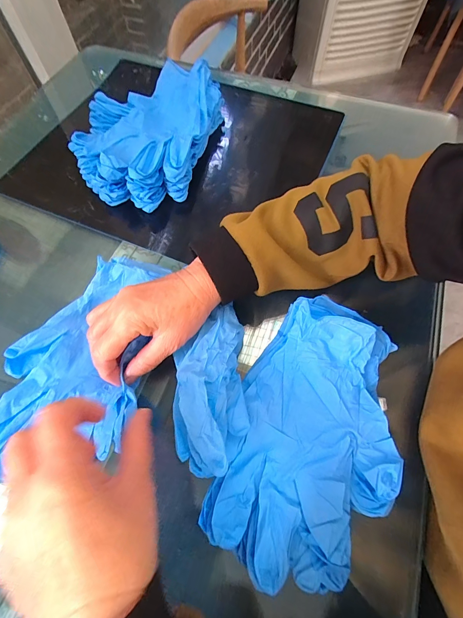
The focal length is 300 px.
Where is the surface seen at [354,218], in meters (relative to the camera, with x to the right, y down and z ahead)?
(0.123, -0.091, 0.297)

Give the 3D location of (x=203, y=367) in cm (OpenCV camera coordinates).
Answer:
(-2.5, 5.2, 26.2)

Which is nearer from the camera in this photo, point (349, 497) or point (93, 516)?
point (93, 516)

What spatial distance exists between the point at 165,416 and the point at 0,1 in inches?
28.18

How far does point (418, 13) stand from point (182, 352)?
2.57m

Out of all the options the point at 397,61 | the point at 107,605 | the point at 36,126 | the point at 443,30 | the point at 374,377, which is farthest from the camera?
the point at 397,61

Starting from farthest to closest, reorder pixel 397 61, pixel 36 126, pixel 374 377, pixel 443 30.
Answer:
pixel 397 61 > pixel 443 30 > pixel 36 126 > pixel 374 377

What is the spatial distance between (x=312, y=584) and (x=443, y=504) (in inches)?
4.46

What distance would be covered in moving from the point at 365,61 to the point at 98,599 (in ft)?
7.58

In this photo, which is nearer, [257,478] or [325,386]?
[257,478]

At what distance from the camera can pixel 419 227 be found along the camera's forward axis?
0.27 meters

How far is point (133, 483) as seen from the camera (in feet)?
0.60

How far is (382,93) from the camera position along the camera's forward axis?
1.77 metres

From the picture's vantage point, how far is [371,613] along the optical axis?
28.4cm

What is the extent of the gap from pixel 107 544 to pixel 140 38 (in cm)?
217.7

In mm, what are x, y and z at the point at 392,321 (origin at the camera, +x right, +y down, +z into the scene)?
(209, 16, 385)

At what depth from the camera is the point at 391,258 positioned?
0.31 m

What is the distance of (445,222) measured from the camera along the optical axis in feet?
0.83

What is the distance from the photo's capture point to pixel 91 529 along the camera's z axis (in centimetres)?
15.1

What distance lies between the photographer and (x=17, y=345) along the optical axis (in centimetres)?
29.7

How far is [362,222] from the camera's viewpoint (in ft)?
0.97

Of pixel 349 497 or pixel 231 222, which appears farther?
pixel 231 222

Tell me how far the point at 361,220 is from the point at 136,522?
0.994ft
